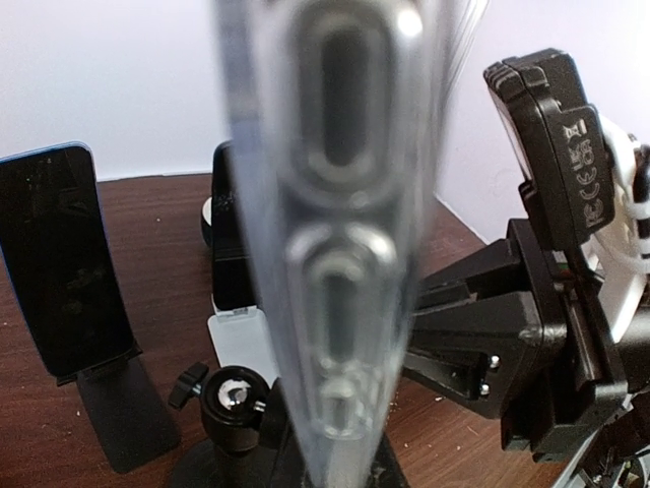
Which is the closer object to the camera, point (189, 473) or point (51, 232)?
point (51, 232)

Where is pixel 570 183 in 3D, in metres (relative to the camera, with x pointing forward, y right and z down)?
(0.073, 0.062, -0.018)

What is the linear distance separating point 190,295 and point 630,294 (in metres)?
0.377

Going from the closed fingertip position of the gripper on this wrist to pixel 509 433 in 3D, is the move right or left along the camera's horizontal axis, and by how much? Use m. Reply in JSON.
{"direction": "right", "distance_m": 0.068}

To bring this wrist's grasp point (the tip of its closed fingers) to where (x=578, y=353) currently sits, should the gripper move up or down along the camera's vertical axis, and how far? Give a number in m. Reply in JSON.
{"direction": "up", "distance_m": 0.022}

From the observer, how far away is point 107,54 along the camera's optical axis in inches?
15.70

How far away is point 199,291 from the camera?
36.4 centimetres

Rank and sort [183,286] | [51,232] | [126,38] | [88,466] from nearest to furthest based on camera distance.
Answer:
[51,232], [88,466], [183,286], [126,38]

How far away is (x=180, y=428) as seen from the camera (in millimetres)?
249

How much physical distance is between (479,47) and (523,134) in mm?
815

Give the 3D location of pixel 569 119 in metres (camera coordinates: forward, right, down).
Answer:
(0.065, 0.058, -0.033)

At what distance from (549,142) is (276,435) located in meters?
0.104

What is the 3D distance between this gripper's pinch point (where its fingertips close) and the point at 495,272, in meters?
0.080

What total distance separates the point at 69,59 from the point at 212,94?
0.876 feet

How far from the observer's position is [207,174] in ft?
1.771

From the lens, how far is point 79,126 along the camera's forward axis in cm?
44.7

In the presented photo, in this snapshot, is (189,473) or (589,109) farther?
(189,473)

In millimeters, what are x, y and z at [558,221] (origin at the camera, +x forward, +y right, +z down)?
(80, 62, -9)

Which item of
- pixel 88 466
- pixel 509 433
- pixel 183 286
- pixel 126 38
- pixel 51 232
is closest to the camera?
pixel 509 433

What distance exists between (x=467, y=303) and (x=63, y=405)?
33.1 cm

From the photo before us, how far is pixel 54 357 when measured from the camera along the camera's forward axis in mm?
167

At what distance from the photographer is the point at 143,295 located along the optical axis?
0.336 metres

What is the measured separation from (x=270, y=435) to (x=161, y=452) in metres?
0.221

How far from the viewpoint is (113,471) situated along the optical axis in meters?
0.199

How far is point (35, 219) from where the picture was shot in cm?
14.4

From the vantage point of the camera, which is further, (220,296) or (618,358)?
(220,296)

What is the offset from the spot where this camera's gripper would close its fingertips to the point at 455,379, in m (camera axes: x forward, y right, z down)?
(0.034, 0.049, -0.002)
